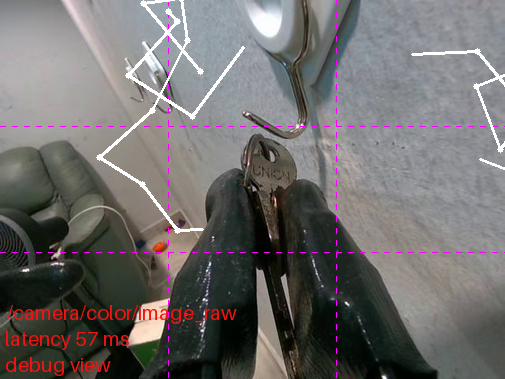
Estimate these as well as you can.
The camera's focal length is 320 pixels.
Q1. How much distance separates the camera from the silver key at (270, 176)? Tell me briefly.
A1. Close to 0.110 m.

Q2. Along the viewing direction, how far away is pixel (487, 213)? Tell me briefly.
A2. I'd estimate 0.073 m.

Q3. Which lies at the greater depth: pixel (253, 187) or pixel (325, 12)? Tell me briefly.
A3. That's pixel (253, 187).

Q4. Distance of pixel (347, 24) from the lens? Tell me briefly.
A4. The depth is 0.080 m.

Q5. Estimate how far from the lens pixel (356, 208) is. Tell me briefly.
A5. Roughly 0.122 m.

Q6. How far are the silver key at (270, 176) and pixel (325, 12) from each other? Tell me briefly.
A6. It's about 0.052 m.

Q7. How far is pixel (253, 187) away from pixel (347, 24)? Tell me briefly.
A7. About 0.053 m, straight-line.

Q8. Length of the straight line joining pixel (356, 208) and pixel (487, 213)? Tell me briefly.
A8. That's roughly 0.051 m.

